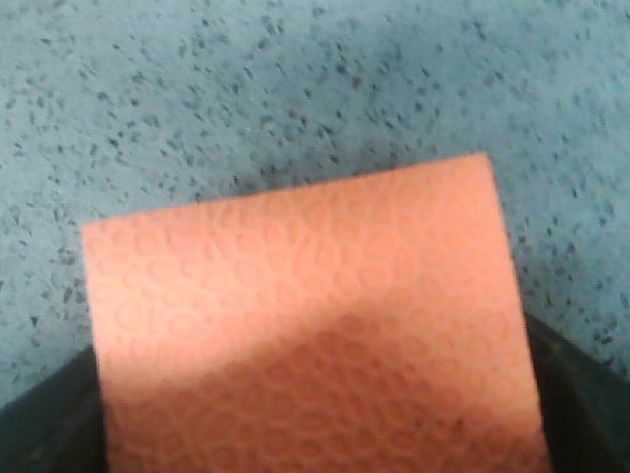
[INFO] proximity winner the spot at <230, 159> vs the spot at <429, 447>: The spot at <429, 447>
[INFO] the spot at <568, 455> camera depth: 0.09 metres
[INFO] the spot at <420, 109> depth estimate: 0.15 metres
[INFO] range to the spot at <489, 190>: 0.09 metres
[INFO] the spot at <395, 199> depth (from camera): 0.09 metres
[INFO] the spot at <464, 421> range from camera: 0.09 metres
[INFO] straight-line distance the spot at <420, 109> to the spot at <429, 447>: 0.09 metres
